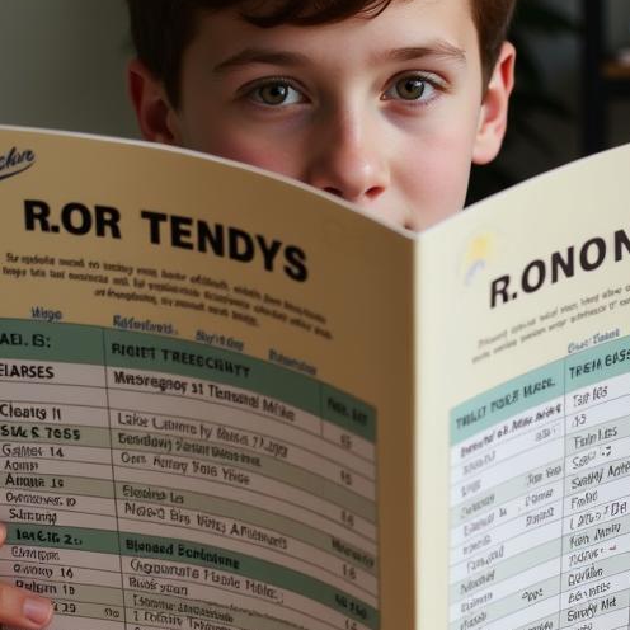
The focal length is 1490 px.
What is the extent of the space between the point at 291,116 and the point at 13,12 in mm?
1691

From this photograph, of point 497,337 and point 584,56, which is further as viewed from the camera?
point 584,56

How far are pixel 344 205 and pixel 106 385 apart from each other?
0.14 m

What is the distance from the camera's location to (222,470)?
0.60 meters

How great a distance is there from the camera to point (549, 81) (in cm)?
230

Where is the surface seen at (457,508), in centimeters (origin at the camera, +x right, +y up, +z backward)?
(5, -7, -56)

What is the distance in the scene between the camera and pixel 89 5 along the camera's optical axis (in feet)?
7.89

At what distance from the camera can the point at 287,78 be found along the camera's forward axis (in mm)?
851

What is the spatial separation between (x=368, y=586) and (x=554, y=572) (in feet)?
0.29

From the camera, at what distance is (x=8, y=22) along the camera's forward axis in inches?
95.8

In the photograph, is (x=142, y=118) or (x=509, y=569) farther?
(x=142, y=118)

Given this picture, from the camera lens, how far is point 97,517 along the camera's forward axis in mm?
627

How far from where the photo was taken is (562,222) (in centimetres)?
56

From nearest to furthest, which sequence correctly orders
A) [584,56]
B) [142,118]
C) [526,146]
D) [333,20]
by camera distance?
[333,20] → [142,118] → [584,56] → [526,146]

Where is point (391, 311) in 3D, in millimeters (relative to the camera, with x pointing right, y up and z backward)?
(27, 1, -530)

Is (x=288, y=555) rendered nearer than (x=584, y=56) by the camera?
Yes

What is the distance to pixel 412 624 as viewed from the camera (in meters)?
0.55

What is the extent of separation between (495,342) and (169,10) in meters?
0.44

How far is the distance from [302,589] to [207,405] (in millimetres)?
83

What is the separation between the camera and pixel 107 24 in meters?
2.41

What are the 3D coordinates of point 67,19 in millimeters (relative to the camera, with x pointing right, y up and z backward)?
(-392, 470, -2417)

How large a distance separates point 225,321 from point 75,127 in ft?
6.26

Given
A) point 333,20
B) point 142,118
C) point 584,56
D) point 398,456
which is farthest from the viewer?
point 584,56
